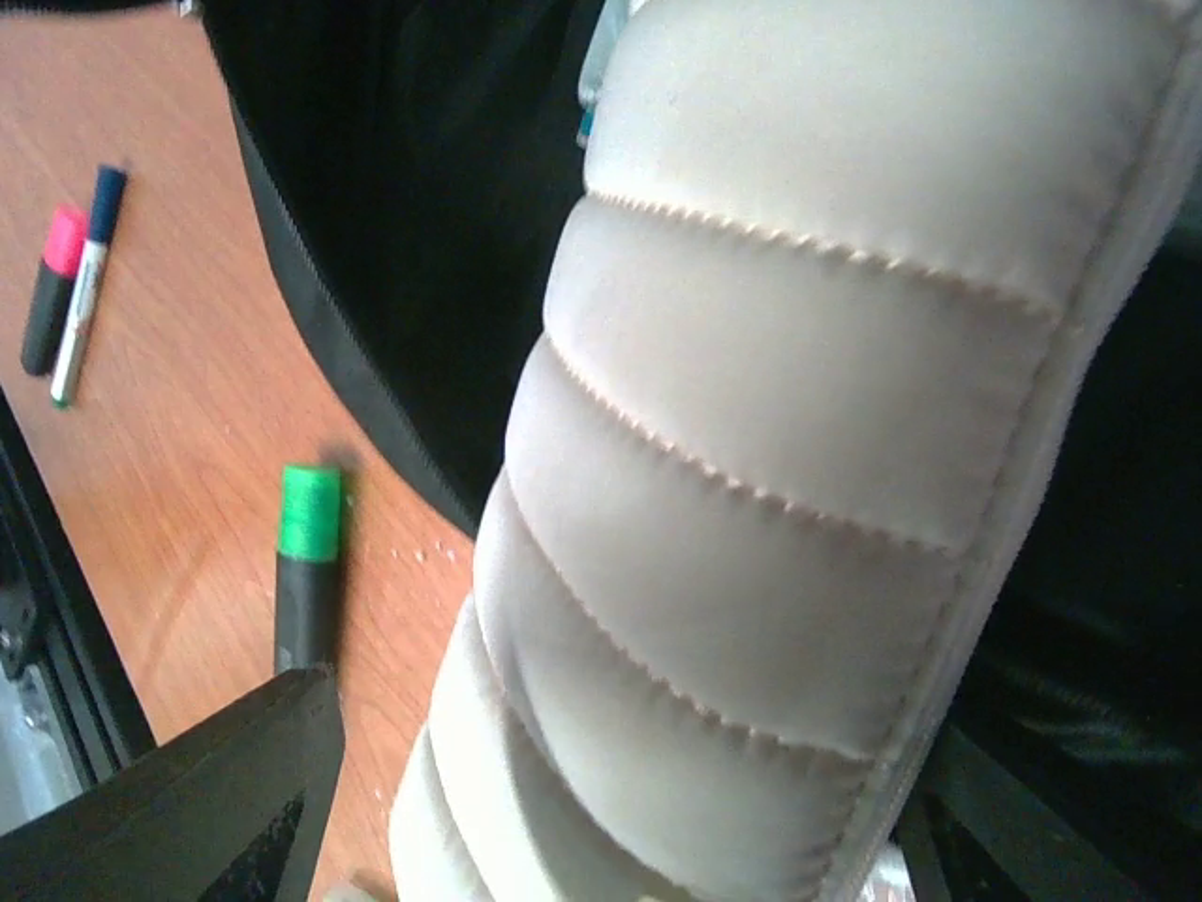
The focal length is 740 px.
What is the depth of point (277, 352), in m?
0.30
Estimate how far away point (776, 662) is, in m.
0.07
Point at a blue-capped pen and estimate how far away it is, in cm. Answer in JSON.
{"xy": [87, 284], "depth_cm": 40.3}
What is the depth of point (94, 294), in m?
0.41
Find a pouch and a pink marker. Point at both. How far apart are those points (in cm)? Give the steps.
Pouch: at (808, 414), depth ≈ 6.7 cm
Pink marker: at (51, 294), depth ≈ 41.7 cm
Gap in the image plane ≈ 34.6 cm
Depth gap = 41.7 − 6.7 = 35.0 cm
Straight-line distance = √(gap in the image plane² + depth gap²) = √(34.6² + 35.0²) = 49.2 cm
